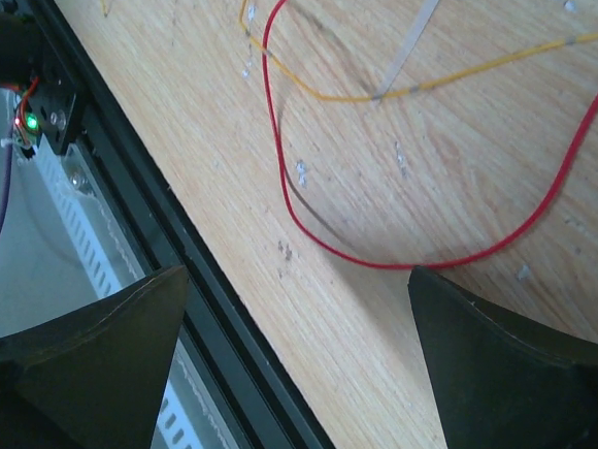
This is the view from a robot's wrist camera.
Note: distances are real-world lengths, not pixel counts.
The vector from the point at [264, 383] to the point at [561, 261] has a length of 152 millimetres.
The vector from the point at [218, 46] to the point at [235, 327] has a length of 152 millimetres.
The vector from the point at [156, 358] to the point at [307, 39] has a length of 143 millimetres.
